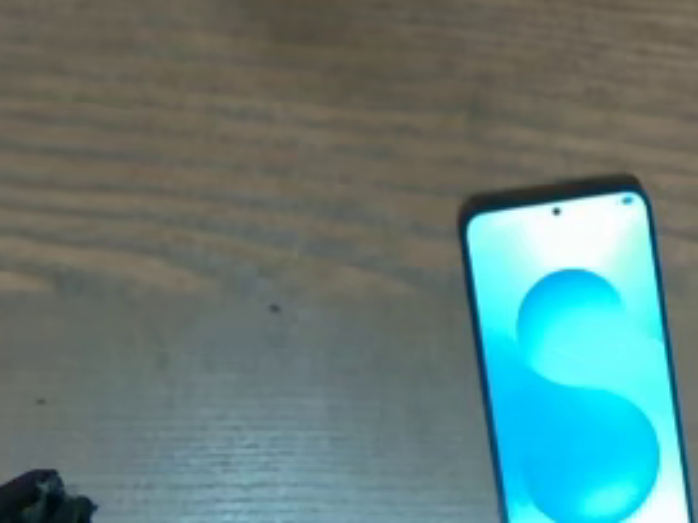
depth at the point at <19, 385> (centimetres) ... 32.1
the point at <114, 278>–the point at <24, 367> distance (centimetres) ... 4.5
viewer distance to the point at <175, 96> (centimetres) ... 31.7
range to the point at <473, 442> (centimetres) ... 32.2
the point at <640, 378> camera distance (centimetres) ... 31.1
